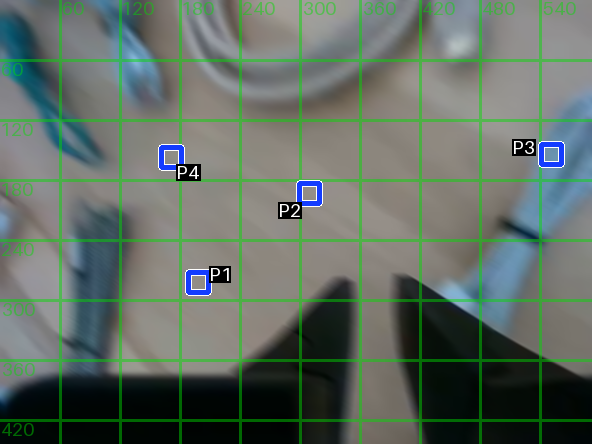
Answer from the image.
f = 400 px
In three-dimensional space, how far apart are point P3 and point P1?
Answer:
about 17.7 centimetres
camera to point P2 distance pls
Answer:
about 18.9 centimetres
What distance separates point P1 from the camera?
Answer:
about 22.0 centimetres
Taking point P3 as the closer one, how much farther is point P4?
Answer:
about 10.1 centimetres
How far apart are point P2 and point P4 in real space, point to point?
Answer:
about 9.2 centimetres
